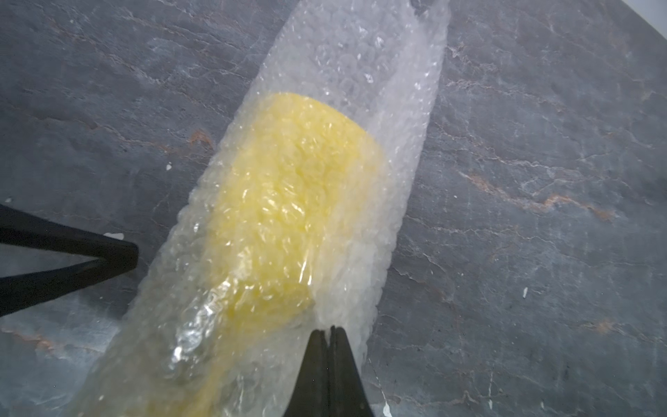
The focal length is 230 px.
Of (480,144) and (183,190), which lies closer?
(183,190)

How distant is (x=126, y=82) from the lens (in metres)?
0.17

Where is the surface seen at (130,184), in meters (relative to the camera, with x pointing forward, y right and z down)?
(0.161, -0.137, -0.015)

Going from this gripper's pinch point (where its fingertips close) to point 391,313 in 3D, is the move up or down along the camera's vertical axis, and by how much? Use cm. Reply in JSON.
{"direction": "down", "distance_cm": 2.5}

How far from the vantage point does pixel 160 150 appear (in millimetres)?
168

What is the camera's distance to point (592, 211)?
0.23 meters

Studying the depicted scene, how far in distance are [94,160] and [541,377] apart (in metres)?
0.38

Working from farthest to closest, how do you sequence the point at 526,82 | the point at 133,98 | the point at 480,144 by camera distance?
the point at 526,82
the point at 480,144
the point at 133,98

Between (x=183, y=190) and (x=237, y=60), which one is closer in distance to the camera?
(x=183, y=190)

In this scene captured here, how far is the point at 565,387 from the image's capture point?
0.20 metres

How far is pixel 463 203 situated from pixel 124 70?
289 mm

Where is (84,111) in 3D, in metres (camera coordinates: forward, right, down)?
(0.163, -0.171, -0.063)

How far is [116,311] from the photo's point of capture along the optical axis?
0.484 ft

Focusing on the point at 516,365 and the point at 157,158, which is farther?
the point at 516,365

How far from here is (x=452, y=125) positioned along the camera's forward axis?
0.22 m

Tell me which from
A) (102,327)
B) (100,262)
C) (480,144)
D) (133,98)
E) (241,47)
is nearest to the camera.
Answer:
(100,262)

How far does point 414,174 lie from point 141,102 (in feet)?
0.72

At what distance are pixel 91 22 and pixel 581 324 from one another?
466 millimetres

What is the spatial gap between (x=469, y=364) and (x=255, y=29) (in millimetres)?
310

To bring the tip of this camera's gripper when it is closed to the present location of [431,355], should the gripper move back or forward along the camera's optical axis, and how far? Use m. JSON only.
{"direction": "forward", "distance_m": 0.086}

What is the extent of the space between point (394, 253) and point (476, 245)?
0.254 ft

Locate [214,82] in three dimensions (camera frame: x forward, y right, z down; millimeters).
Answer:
(184, -89, -92)

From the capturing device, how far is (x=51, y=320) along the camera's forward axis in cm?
14.1

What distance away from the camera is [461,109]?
0.735 feet

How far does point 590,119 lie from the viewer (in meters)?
0.25

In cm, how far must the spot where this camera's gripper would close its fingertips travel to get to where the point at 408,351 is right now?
11.6

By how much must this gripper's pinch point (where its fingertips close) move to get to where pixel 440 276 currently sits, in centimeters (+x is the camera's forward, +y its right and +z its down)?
(9.8, 9.2, 0.2)
